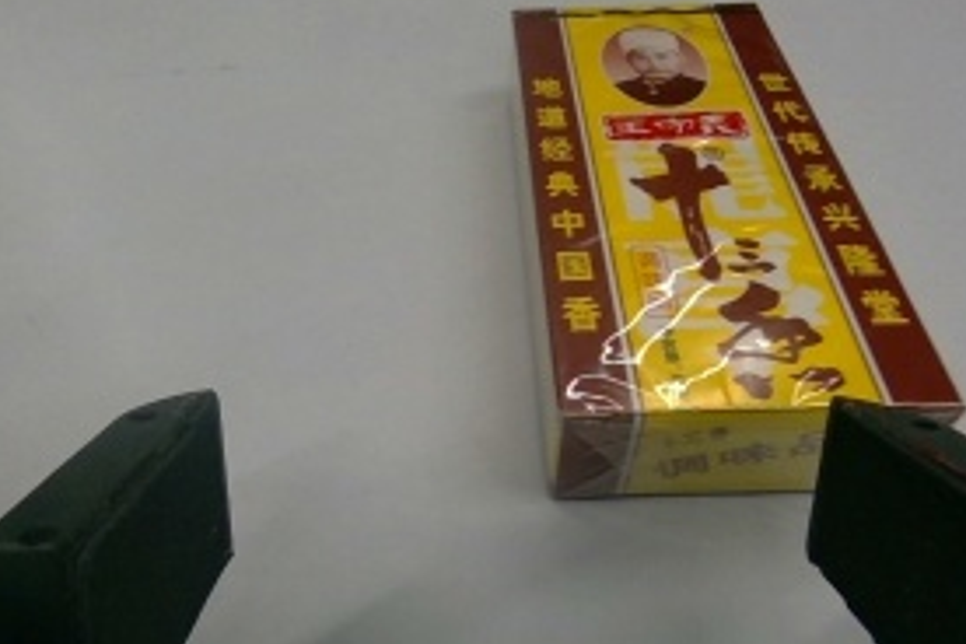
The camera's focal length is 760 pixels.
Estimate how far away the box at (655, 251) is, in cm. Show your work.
Actual size ≈ 5.8 cm
Edge pixels: (537, 260), (875, 235)
Apparent size = √((875 - 537)² + (260 - 235)²) = 339 px
Depth = focal length × actual size / apparent size = 760 × 5.8 / 339 = 13.0 cm
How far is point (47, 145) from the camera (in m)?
0.19
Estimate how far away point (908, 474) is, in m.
0.08
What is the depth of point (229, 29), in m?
0.23
